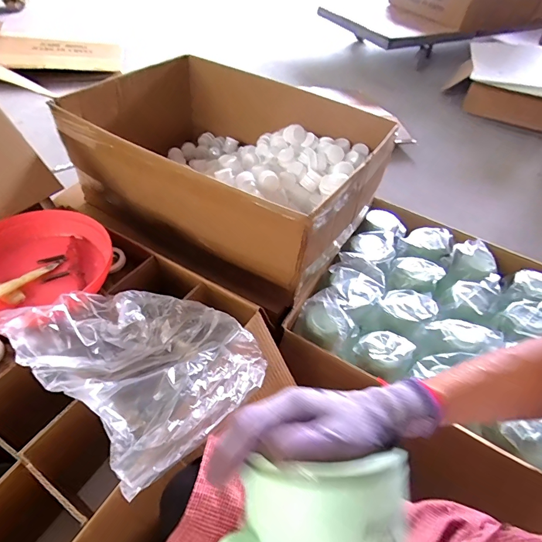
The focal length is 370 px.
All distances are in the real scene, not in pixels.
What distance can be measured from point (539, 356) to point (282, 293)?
17.79 inches

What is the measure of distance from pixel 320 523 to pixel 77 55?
7.711ft

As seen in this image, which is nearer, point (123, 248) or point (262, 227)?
point (262, 227)

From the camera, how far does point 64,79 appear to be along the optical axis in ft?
6.358

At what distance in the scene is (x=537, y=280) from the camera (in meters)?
0.873

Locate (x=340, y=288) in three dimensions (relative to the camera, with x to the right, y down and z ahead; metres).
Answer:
(0.149, 0.038, 0.786)

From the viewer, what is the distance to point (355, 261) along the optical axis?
2.760 ft

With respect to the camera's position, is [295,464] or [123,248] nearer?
[295,464]

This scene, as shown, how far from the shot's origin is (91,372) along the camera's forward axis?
465 millimetres

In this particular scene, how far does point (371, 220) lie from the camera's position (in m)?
0.946

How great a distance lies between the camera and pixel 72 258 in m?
0.597

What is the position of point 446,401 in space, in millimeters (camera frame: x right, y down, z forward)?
(148, 109, 308)

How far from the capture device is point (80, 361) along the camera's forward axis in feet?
1.476

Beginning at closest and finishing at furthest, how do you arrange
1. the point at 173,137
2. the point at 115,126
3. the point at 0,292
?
the point at 0,292, the point at 115,126, the point at 173,137

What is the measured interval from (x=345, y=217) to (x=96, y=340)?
0.467 m

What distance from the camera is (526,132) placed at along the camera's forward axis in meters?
2.186

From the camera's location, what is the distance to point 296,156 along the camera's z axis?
820mm

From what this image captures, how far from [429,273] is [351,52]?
2148 mm

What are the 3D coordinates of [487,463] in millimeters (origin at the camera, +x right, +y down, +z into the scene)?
(351, 312, 594)

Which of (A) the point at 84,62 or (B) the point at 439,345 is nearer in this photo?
(B) the point at 439,345

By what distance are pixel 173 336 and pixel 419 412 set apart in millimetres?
344

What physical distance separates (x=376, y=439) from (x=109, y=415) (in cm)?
29.2

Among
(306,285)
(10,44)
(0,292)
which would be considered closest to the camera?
(0,292)
